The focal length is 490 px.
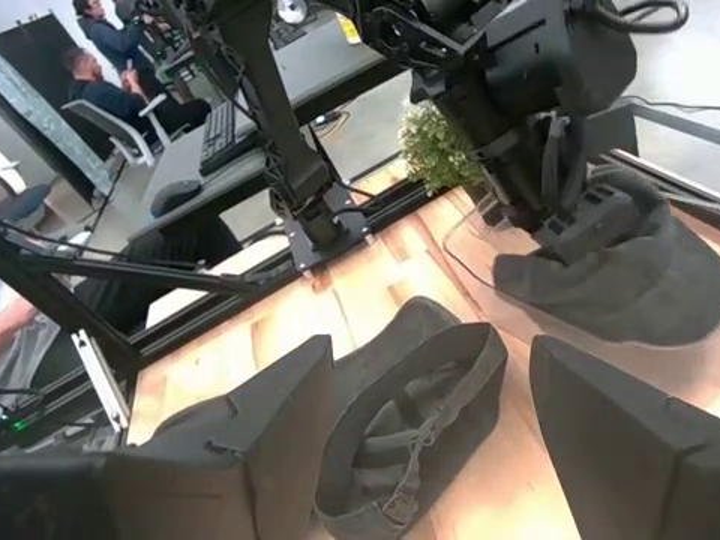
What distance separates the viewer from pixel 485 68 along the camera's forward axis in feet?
1.003

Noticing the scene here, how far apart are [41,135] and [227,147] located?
4396 mm

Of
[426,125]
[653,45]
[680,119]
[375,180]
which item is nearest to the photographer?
[426,125]

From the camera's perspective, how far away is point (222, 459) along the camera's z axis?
0.182 ft

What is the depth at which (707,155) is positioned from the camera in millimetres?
1694

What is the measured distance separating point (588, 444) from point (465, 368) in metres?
0.392

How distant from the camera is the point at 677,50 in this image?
229.8cm

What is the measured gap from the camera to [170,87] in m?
3.477

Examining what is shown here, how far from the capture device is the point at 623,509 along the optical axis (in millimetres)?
70

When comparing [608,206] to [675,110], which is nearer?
[608,206]

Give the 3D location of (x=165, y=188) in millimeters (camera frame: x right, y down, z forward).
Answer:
(-413, -175, 1060)

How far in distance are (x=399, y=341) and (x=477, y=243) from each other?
180 mm

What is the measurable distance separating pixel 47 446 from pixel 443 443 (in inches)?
25.36

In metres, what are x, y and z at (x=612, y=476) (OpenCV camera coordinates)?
(0.039, 0.032, 0.072)

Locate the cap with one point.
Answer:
(620,278)

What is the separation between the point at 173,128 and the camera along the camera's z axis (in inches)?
140.08

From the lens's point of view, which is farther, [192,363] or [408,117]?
[192,363]

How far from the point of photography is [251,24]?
1.632 feet
